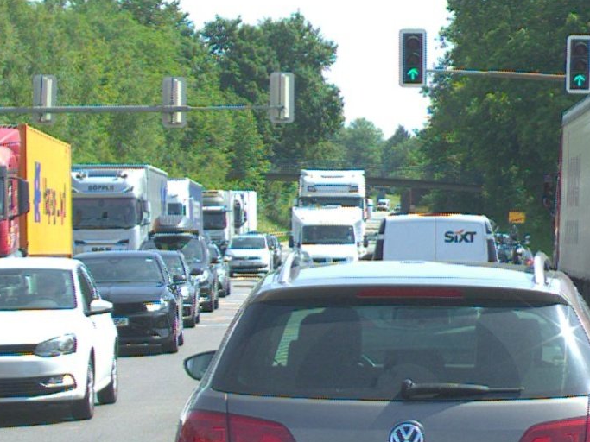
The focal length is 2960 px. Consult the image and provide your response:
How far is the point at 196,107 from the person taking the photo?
263 ft

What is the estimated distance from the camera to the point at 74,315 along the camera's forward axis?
88.2 feet

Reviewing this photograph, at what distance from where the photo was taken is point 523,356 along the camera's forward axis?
959cm

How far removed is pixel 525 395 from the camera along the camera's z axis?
9448 millimetres
